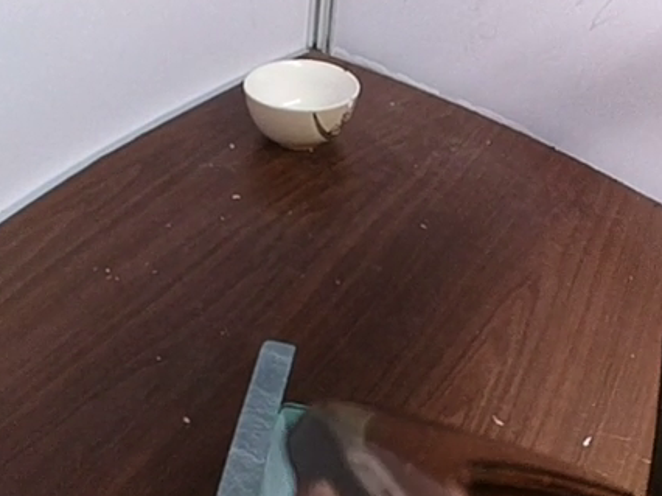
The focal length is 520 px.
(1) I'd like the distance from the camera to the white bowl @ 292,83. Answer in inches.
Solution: 21.1 inches
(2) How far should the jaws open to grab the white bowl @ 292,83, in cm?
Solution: 10.3 centimetres
